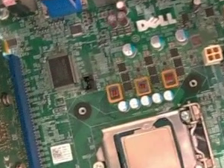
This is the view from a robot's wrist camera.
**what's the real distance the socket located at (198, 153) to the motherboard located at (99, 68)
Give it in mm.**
85 millimetres

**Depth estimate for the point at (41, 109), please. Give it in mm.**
203 millimetres

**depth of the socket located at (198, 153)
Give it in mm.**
181 millimetres

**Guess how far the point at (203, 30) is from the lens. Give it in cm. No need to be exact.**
19 centimetres

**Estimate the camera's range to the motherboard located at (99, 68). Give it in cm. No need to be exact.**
20 centimetres

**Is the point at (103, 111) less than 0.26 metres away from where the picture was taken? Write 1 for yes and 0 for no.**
1

